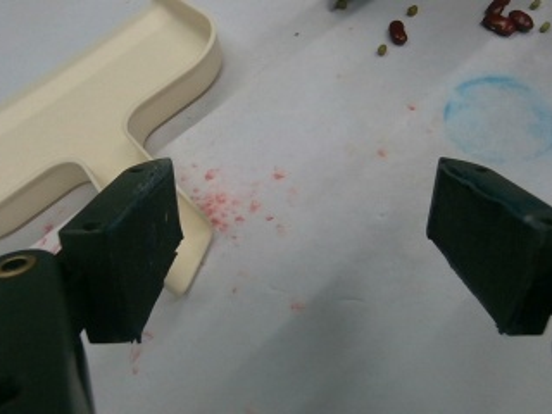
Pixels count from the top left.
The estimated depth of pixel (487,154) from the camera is 15.0 cm.
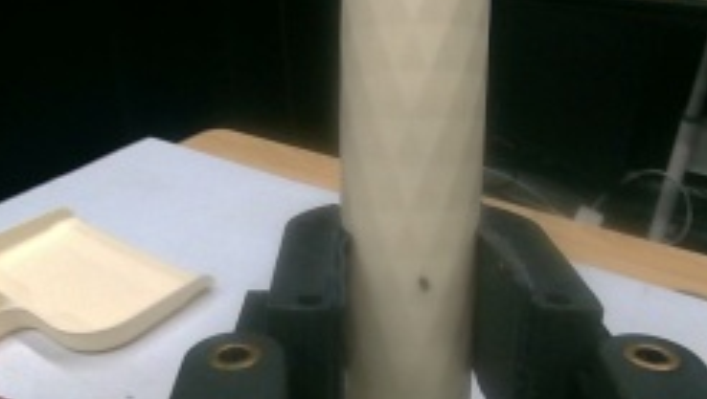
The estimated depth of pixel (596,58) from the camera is 172.0 cm.
